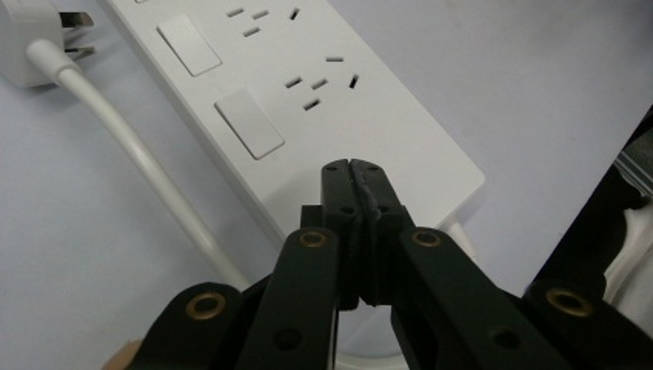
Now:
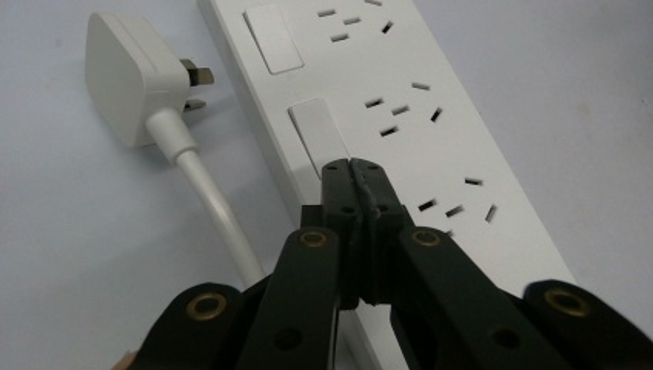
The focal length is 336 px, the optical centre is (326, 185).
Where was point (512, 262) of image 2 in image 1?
[376, 115]
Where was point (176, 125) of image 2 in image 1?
[53, 51]
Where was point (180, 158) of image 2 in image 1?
[62, 75]
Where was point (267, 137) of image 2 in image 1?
[145, 56]
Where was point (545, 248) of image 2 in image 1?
[406, 101]
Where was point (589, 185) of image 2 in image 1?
[463, 63]
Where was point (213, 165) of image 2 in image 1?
[111, 97]
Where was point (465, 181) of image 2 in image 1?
[328, 61]
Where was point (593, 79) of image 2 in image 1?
out of view
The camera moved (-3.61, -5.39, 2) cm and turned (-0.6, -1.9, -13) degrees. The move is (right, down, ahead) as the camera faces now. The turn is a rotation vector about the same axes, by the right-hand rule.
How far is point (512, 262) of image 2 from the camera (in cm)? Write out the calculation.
In image 1: (376, 115)
Lens distortion: small
Corrected for the turn = (376, 115) rotated by (0.6, 1.9, 13) degrees = (402, 125)
Disparity in y = 125 - 262 = -137 px
Pixels from centre = 125 - 185 = -60 px
Depth = (focal length * move down - pixels from centre * move ahead) / disparity = (336 * (-5.39) - (-60) * 2) / (-137) = (-1811.04 - (-120)) / (-137) = -1691.04 / (-137) = 12.3 cm
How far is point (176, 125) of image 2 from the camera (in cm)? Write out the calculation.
In image 1: (53, 51)
Lens distortion: small
Corrected for the turn = (53, 51) rotated by (0.6, 1.9, 13) degrees = (106, -6)
Disparity in y = -6 - 125 = -131 px
Pixels from centre = -6 - 185 = -191 px
Depth = (focal length * move down - pixels from centre * move ahead) / disparity = (336 * (-5.39) - (-191) * 2) / (-131) = (-1811.04 - (-382)) / (-131) = -1429.04 / (-131) = 10.9 cm
